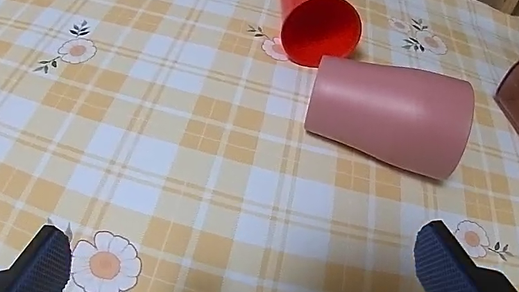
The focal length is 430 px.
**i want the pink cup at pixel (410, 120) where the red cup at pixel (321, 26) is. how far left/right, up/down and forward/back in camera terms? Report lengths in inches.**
left 1.5 inches; up 3.0 inches; forward 3.9 inches

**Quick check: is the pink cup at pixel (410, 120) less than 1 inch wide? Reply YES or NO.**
NO

